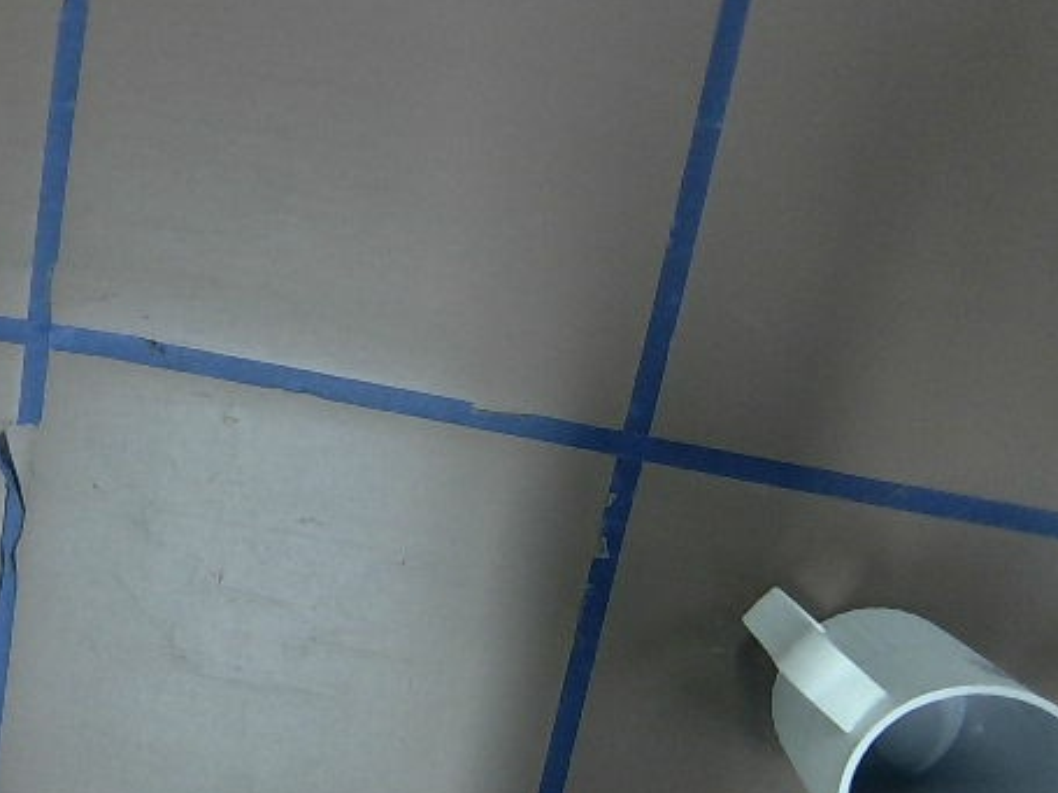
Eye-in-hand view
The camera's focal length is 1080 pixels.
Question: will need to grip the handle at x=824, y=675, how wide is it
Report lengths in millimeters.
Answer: 18 millimeters

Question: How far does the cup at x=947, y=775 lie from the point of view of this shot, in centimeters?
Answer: 41.6 centimeters

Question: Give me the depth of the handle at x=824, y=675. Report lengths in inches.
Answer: 13.7 inches

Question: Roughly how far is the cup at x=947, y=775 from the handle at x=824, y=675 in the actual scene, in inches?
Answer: 4.5 inches

